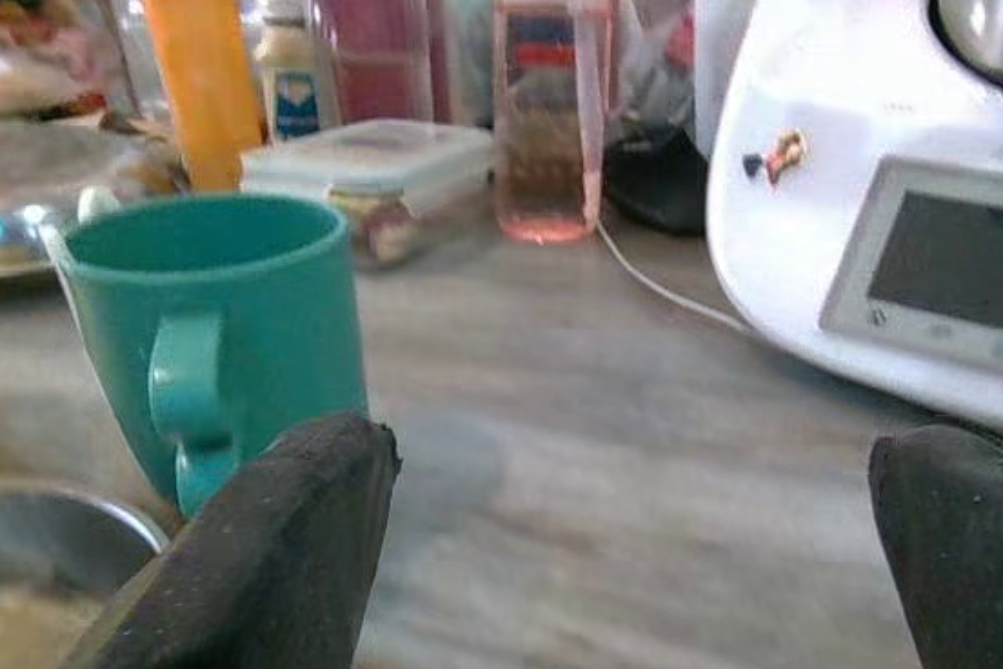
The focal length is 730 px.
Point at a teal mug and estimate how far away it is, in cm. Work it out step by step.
Position in the image: (211, 302)
Endpoints: (98, 373), (351, 263)
Size in pixels = sqrt((351 - 98)**2 + (373 - 263)**2) = 276 px
Actual size ~ 7.6 cm
Depth = focal length * actual size / size in pixels = 730 * 7.6 / 276 = 20.1 cm
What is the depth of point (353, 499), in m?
0.08
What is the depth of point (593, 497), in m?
0.26
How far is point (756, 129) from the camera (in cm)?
34.8
